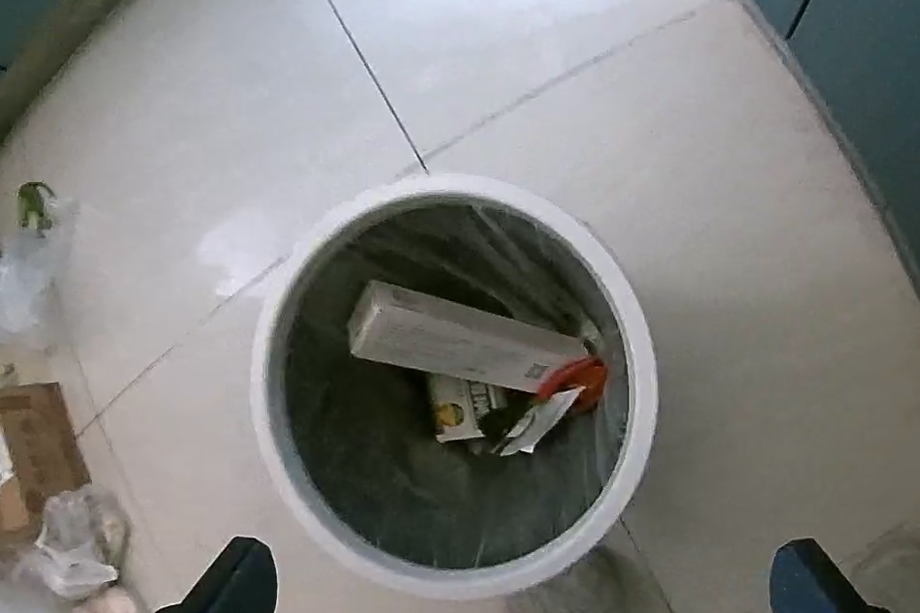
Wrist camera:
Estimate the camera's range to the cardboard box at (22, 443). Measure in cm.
58.9 centimeters

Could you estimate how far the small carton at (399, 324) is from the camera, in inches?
15.1 inches

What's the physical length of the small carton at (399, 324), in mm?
152 millimeters

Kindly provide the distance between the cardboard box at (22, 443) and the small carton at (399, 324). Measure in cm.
63.7 centimeters

